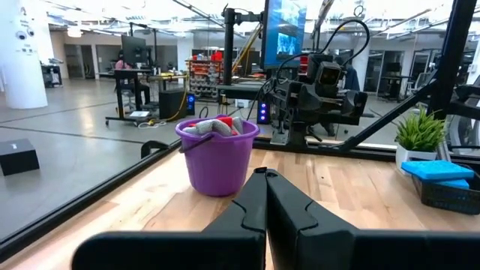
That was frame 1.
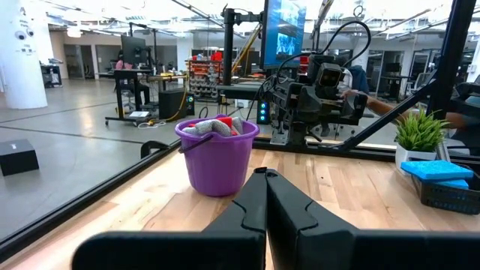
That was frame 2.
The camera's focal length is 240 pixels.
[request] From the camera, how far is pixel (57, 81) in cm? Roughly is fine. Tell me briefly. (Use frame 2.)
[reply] I'd estimate 542 cm.
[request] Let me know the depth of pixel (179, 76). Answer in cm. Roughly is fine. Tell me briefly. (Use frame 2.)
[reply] About 463 cm from the camera.
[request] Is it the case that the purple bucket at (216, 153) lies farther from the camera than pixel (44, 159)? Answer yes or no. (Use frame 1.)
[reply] no
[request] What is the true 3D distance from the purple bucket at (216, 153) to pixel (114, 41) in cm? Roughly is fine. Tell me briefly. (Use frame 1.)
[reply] My estimate is 609 cm.
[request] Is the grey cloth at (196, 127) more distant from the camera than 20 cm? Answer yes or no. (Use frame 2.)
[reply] yes
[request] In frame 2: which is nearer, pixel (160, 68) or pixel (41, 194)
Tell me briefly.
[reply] Pixel (41, 194), by the look of it.
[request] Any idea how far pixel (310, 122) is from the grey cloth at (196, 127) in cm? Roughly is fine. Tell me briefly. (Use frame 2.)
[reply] ~43 cm
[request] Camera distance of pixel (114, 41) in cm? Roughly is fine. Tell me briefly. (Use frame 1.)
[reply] Its depth is about 537 cm.
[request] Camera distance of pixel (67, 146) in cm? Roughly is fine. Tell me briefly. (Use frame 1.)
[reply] Approximately 295 cm.
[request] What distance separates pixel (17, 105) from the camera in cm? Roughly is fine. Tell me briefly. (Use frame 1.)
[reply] Around 427 cm.
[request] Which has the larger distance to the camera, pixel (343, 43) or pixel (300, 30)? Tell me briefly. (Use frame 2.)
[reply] Pixel (343, 43), I'd say.
